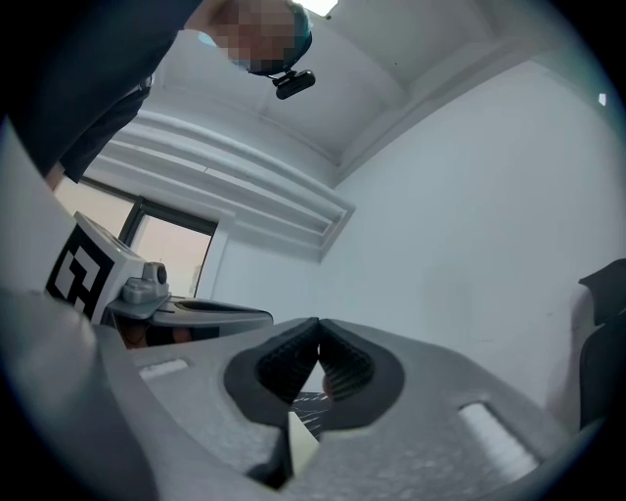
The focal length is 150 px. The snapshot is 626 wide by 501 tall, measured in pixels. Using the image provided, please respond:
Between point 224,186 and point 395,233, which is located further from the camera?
point 224,186

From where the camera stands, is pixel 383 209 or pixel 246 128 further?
pixel 246 128

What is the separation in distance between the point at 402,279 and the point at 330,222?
39.90 inches

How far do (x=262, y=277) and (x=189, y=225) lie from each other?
0.877m

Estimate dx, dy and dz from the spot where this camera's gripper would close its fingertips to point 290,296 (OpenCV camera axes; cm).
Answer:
(-23.8, 37.8, 117.1)

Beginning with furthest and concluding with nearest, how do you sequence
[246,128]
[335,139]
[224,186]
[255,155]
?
[335,139] > [246,128] > [224,186] > [255,155]

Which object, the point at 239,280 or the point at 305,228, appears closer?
the point at 239,280

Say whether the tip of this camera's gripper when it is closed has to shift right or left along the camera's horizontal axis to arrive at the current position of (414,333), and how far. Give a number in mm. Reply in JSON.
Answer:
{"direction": "right", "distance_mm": 496}

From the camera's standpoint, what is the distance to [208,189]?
111.0 cm

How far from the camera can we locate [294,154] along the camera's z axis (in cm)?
173.0

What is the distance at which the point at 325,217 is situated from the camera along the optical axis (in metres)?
1.491

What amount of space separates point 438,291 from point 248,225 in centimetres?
144.2

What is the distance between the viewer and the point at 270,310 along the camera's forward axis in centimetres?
114.9

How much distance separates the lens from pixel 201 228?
1.189m

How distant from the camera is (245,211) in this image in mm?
1270

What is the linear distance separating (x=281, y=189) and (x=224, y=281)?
871 millimetres

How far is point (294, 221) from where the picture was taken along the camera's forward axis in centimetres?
153.8

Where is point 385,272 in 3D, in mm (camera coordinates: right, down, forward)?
(430, 149, 877)

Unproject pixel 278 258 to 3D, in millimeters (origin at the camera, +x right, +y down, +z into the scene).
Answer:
(-359, 91, 1328)

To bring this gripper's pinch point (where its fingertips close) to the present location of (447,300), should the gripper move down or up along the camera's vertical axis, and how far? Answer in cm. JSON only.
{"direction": "down", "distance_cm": 18.9}

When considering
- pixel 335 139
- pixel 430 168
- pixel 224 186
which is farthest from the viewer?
pixel 335 139

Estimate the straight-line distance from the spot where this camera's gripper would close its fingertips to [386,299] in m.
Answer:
0.861

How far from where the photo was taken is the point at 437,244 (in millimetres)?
649

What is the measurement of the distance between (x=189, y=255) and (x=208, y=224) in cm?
34.9

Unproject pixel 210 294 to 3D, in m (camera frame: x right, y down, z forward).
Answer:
(-0.780, 0.331, 0.923)

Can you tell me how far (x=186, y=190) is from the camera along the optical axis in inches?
38.85

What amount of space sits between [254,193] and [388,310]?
1403mm
